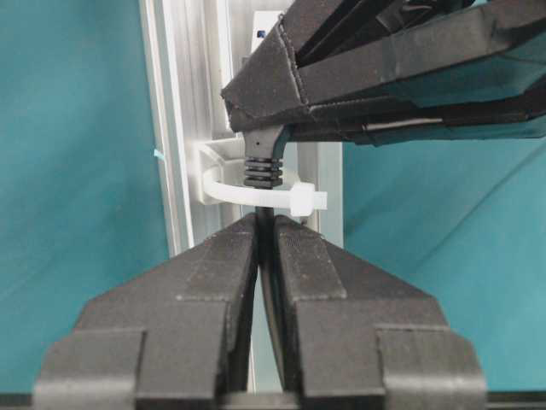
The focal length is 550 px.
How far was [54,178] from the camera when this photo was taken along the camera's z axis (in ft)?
0.583

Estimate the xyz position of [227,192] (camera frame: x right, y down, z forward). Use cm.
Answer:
(-1.3, -0.6, 16.4)

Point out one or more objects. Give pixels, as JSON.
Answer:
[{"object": "thin black cord", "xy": [269, 211]}]

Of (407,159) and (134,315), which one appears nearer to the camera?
(134,315)

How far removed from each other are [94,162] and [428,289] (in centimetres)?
17.3

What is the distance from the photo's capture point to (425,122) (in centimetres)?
12.9

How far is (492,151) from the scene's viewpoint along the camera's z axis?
0.264m

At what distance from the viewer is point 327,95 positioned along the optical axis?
11.4 centimetres

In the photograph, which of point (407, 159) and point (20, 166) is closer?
point (20, 166)

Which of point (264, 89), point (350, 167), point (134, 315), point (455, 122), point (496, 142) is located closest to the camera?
point (134, 315)

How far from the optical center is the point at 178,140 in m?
0.166

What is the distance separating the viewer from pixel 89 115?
17.7 cm

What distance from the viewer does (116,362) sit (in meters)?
0.069

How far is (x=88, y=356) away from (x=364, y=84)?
6.9cm

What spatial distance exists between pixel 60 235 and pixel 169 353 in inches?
4.96

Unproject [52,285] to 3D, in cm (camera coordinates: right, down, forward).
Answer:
(-7.4, 2.4, 18.8)

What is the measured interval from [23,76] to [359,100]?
0.108m

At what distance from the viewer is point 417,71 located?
0.319ft
